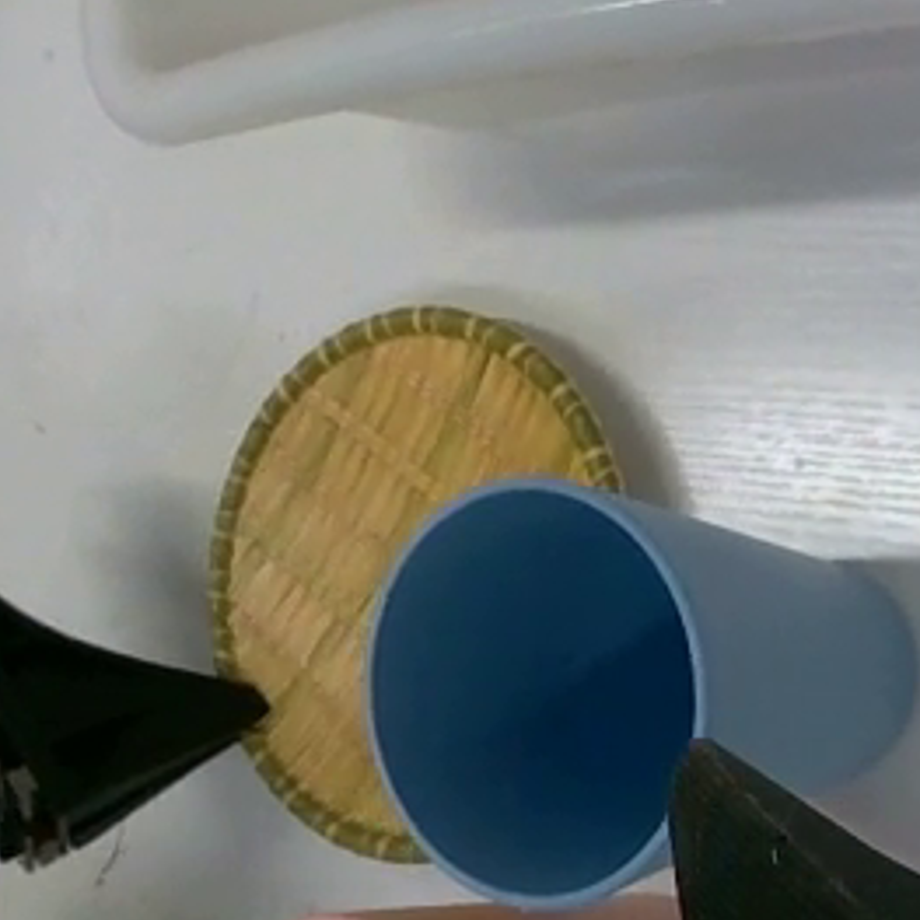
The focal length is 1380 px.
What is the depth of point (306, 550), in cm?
48.4
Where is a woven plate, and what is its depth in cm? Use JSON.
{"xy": [428, 404], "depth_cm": 45.1}
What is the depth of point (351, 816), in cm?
46.4
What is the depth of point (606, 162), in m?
0.416
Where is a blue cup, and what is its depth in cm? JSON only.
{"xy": [568, 634], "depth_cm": 32.9}
